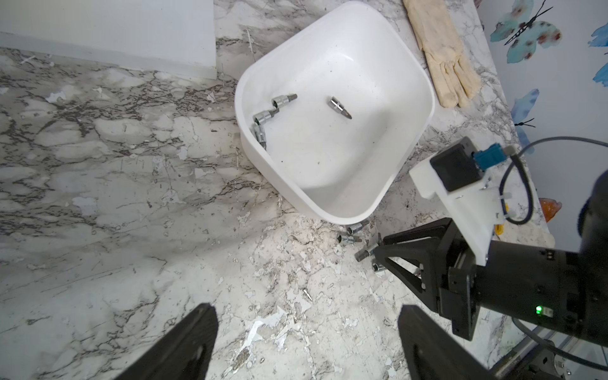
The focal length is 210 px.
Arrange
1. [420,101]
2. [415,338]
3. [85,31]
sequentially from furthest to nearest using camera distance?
[420,101]
[85,31]
[415,338]

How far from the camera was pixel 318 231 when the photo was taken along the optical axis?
0.250 meters

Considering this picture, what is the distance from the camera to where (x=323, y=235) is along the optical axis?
25.1 cm

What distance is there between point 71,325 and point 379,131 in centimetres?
36.9

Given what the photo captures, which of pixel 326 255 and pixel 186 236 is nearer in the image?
pixel 186 236

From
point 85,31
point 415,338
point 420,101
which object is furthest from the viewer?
point 420,101

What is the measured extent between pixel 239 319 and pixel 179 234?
0.093 metres

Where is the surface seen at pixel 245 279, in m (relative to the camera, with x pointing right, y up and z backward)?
(-0.060, -0.078, -0.209)

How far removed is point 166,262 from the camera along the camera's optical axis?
18.6 cm

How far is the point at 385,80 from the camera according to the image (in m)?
0.308

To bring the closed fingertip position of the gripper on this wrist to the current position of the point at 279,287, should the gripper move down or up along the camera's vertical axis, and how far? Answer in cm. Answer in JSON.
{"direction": "down", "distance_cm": 4.0}

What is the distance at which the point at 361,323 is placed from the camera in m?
0.249

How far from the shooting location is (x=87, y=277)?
0.541ft

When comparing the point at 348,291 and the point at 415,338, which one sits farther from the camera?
the point at 348,291

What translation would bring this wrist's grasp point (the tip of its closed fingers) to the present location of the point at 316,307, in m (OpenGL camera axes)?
(0.010, -0.065, -0.136)

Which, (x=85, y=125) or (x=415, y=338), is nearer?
(x=415, y=338)

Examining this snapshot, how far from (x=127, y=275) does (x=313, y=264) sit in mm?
168

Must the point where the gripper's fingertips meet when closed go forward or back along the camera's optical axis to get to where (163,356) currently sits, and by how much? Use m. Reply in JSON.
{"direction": "back", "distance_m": 0.030}

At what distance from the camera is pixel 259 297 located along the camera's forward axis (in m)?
0.211

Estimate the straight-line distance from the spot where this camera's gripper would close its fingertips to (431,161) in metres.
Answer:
0.137

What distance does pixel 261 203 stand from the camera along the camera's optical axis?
22.9 cm

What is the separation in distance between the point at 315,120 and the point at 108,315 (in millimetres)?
266

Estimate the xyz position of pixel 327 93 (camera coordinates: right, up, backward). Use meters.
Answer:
(0.028, 0.127, -0.290)

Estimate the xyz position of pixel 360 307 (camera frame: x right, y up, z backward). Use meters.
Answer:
(0.064, -0.126, -0.252)

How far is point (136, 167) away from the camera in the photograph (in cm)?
19.1

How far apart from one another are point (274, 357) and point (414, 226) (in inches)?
9.37

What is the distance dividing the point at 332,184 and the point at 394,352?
0.675 ft
